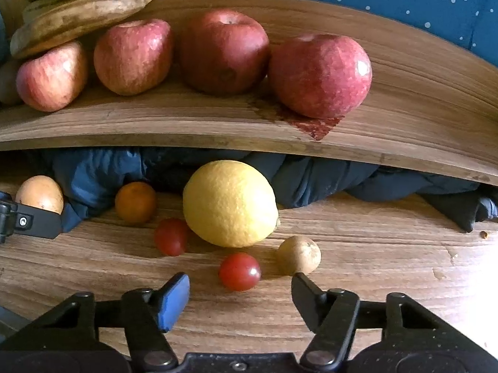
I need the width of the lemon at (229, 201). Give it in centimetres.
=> 6 centimetres
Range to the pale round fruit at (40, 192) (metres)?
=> 0.17 metres
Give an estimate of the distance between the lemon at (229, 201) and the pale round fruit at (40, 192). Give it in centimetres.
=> 15 centimetres
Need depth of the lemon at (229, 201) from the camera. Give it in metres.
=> 0.16 metres
